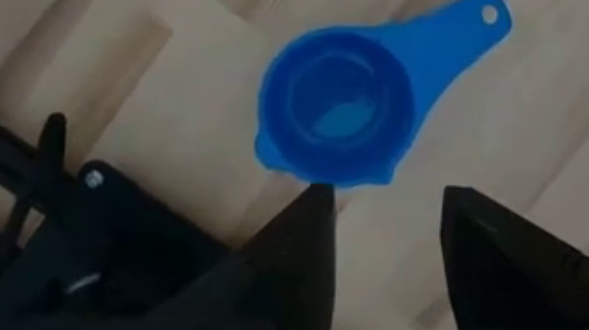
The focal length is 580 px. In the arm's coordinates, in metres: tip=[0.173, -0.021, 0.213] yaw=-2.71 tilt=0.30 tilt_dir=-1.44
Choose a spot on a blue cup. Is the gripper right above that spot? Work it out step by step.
Blue cup: at (348, 106)
Spot straight below the gripper: (326, 119)
Gap right in the image ≈ 0.013 m
Gap up in the image ≈ 0.008 m
Image right, in the arm's axes = (cos(yaw), sin(yaw)) = (cos(-2.71), sin(-2.71)) = (-0.908, -0.418)
Image up, in the arm's axes = (-sin(yaw), cos(yaw)) = (0.418, -0.908)
Move = gap right × image right + gap up × image up = 0.013 × (-0.908, -0.418) + 0.008 × (0.418, -0.908) = (-0.008, -0.013) m
New position = tip + move = (0.173, -0.021) + (-0.008, -0.013) = (0.165, -0.034) m
Length of the move = √((-0.008)² + (-0.013)²) = 0.015 m
Lined up (within 0.02 m)? 0.015 < 0.02, so yes
